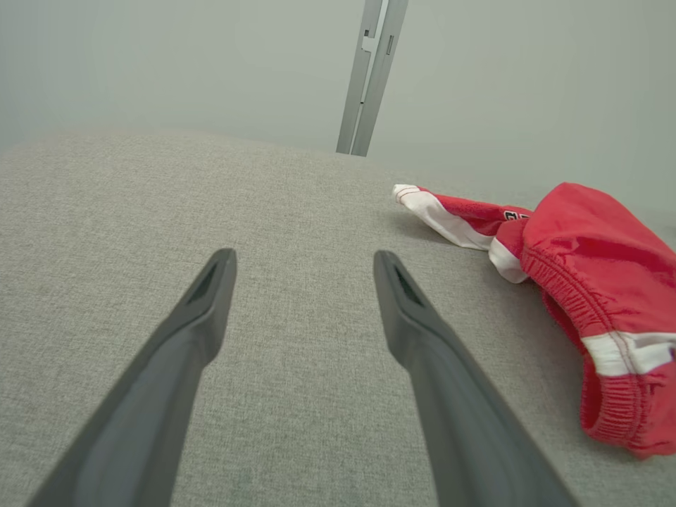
Give the depth of the garment near (604, 254) relative to the camera. Answer in cm. Reply in plain English.
Answer: 24.8 centimetres or so.
Camera distance of the spot at (301, 467) (cm)? Reply in plain English.
Answer: The depth is 16.7 centimetres.
What's the camera depth reading for the spot at (441, 242) (cm)? Reply in plain English.
Answer: It's 32.1 centimetres away.
I need to know which of the spot at (609, 157) and the spot at (301, 487) is farther from the camera. Reply in plain English.
Answer: That would be the spot at (609, 157).
